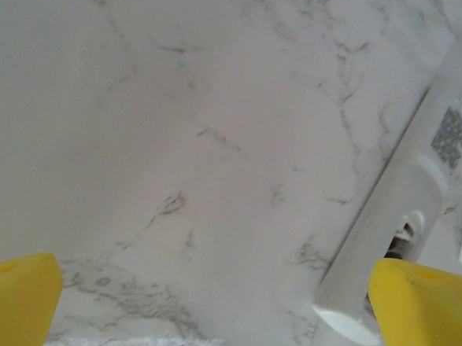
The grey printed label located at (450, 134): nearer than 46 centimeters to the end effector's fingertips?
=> yes
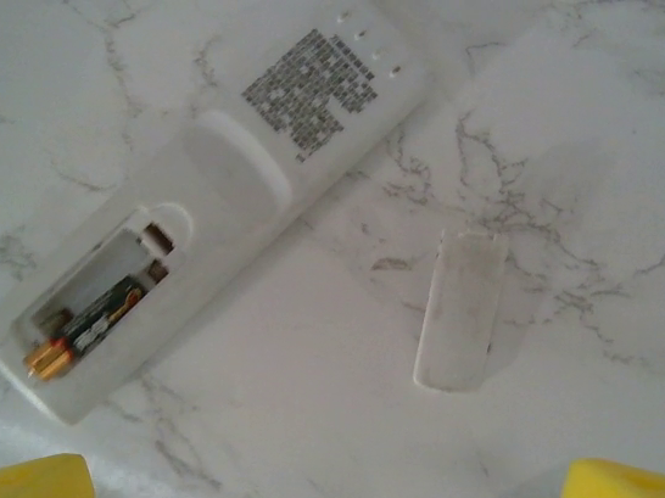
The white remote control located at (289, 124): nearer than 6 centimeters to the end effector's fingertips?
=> no
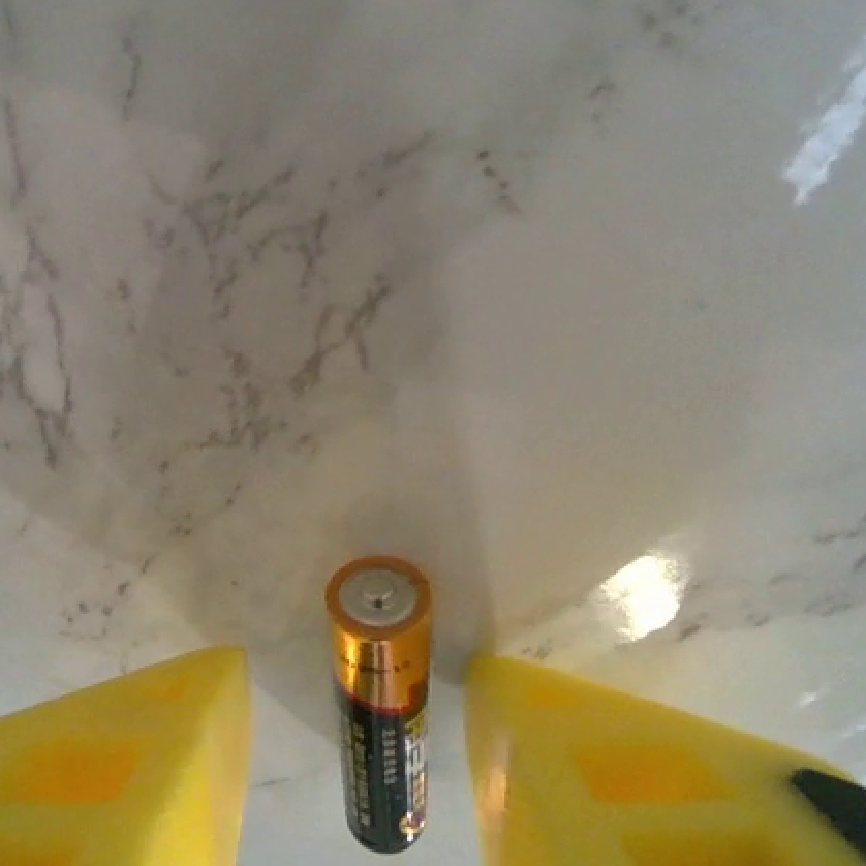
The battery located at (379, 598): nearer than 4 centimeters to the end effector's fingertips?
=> yes
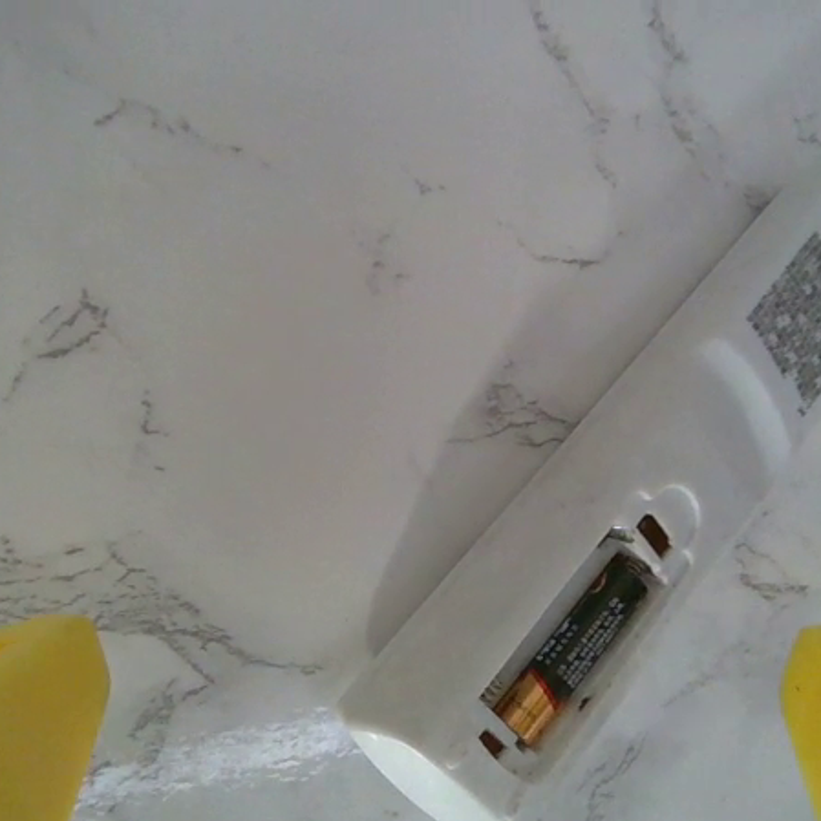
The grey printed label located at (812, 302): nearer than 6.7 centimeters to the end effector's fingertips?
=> no
